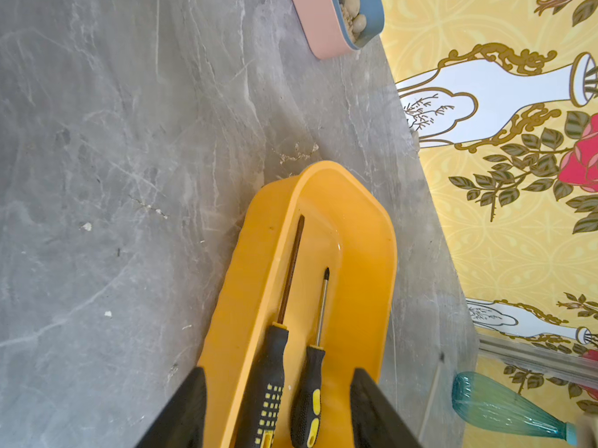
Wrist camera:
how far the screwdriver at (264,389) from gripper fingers That's about 16.5 cm.
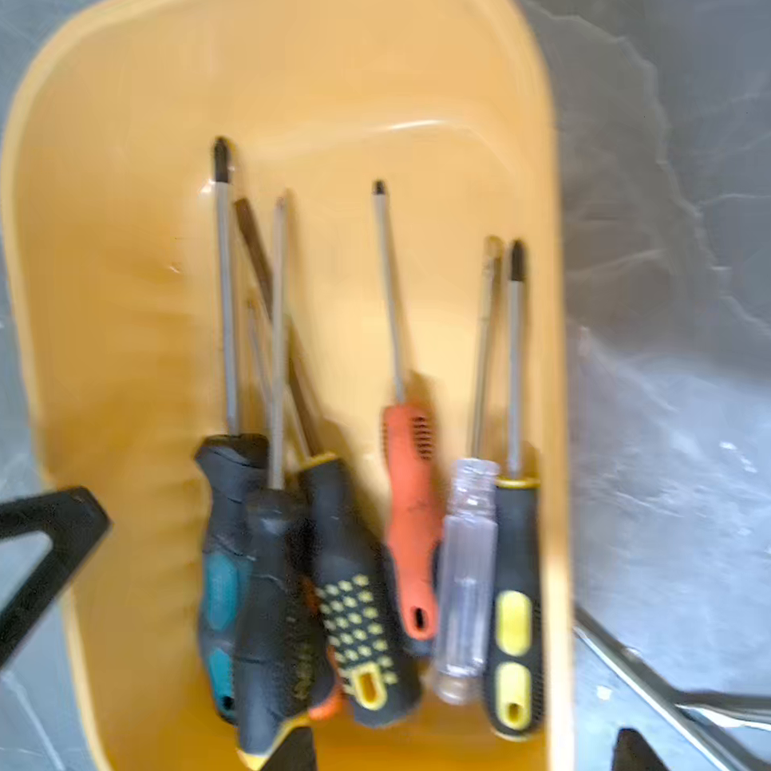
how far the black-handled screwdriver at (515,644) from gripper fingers That's about 8.0 cm.
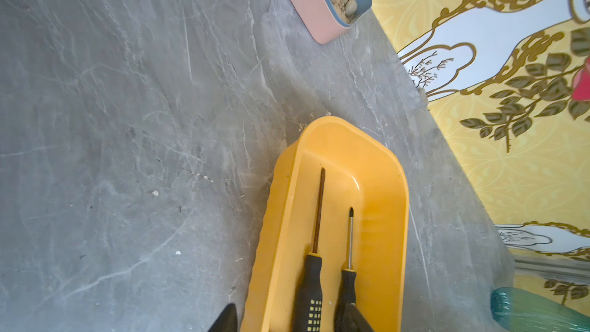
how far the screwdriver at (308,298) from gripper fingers That's about 14.8 cm.
